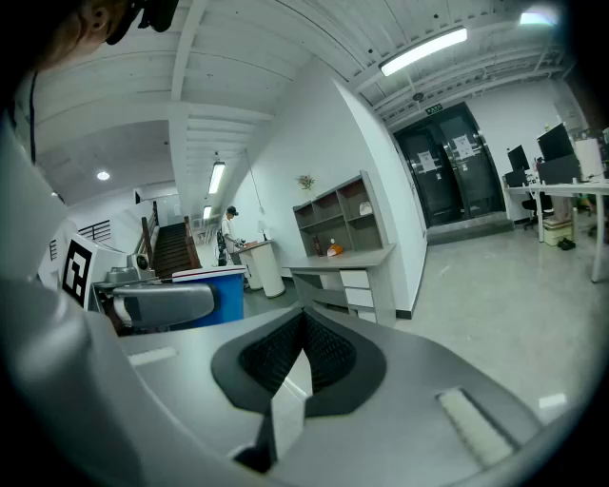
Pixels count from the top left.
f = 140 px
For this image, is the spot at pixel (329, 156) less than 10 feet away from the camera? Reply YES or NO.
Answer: YES
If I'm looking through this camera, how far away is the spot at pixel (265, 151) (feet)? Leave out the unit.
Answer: 6.6
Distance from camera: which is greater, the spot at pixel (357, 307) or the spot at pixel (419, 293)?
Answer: spot at pixel (419, 293)
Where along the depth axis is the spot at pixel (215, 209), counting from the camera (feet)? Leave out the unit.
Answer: 13.8
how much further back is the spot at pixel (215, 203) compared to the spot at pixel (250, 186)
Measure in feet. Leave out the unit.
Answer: 5.1
